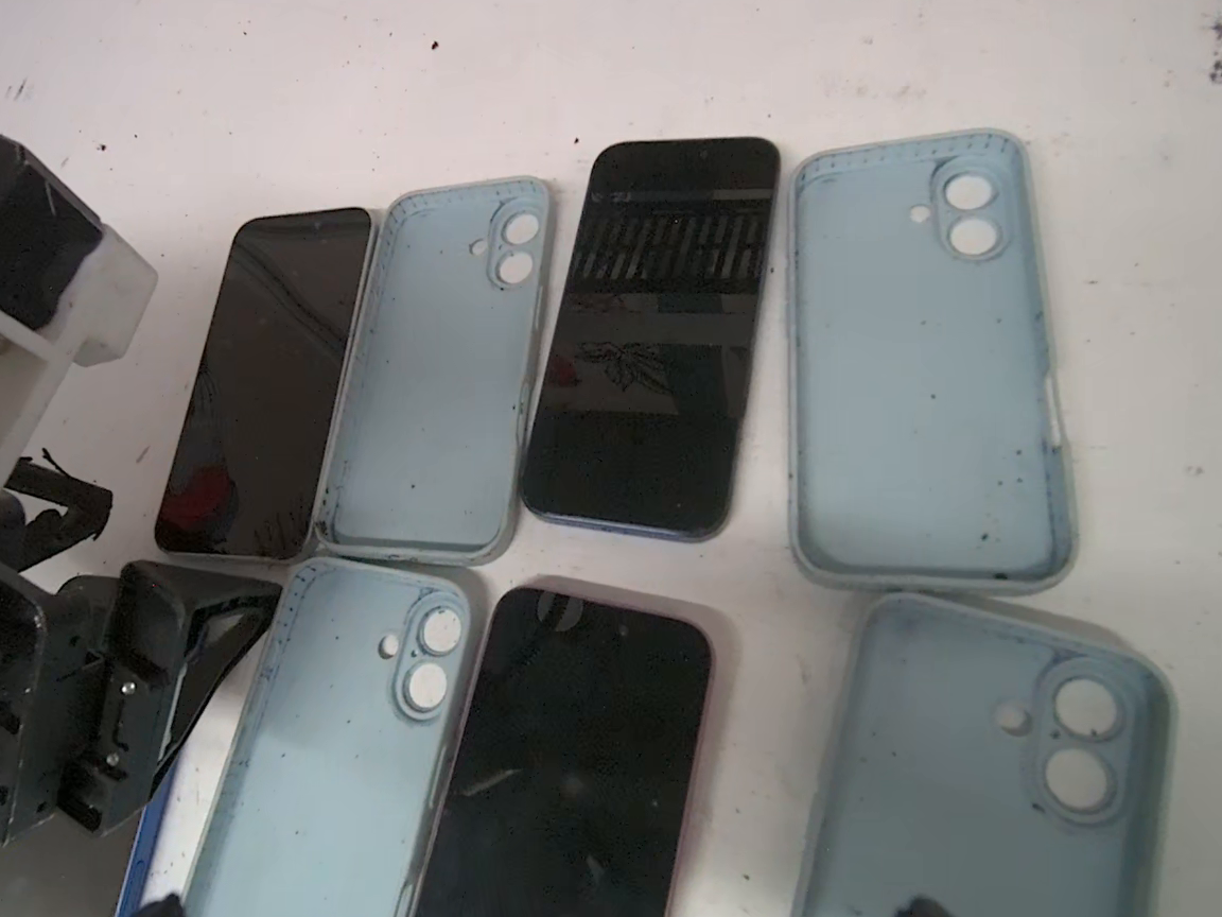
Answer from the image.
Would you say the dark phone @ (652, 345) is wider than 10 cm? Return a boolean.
false
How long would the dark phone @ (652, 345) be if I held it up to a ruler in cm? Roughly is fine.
15
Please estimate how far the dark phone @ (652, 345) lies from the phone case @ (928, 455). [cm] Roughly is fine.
9
